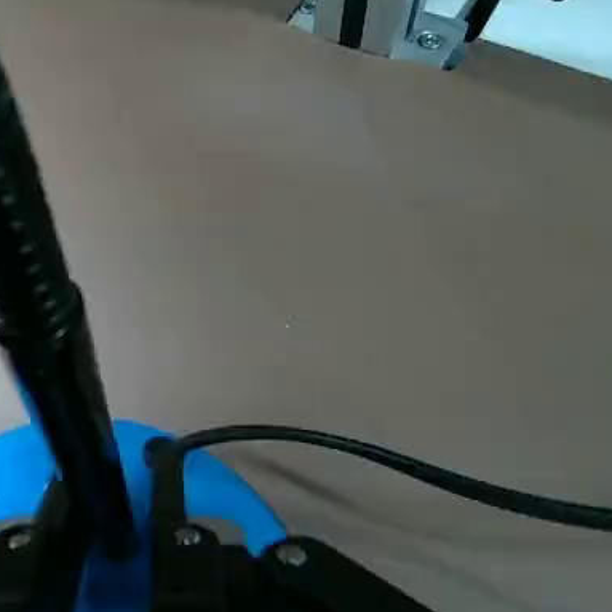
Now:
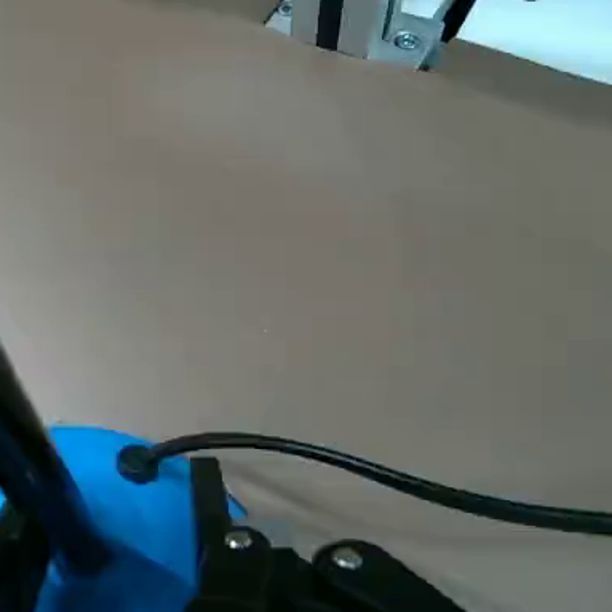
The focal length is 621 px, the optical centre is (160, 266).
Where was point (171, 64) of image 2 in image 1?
[195, 61]
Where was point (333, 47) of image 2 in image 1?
[356, 45]
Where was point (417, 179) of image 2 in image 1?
[441, 178]
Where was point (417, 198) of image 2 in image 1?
[441, 197]
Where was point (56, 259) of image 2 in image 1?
[82, 253]
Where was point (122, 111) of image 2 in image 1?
[146, 107]
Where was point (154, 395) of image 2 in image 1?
[180, 387]
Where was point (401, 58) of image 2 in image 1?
[425, 57]
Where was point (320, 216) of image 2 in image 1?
[344, 213]
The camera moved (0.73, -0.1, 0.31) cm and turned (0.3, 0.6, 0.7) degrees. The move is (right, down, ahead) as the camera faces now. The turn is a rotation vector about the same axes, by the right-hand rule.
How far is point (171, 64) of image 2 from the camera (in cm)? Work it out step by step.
Same point in image 1: (195, 61)
Lens distortion: small
Corrected for the turn = (195, 61) rotated by (-0.3, -0.6, -0.7) degrees = (186, 64)
Shift in x = 186 − 171 = 15 px
Pixels from centre = 186 − 160 = 26 px
Depth = (focal length × move right − pixels from centre × move ahead) ÷ shift = (621 × 0.73 − 26 × 0.31) ÷ 15 = (453.33 − 8.06) ÷ 15 = 445.27 ÷ 15 = 29.7 cm
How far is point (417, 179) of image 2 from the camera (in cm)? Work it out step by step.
Same point in image 1: (441, 178)
Lens distortion: small
Corrected for the turn = (441, 178) rotated by (-0.3, -0.6, -0.7) degrees = (432, 178)
Shift in x = 432 − 417 = 15 px
Pixels from centre = 432 − 160 = 272 px
Depth = (focal length × move right − pixels from centre × move ahead) ÷ shift = (621 × 0.73 − 272 × 0.31) ÷ 15 = (453.33 − 84.32) ÷ 15 = 369.01 ÷ 15 = 24.6 cm
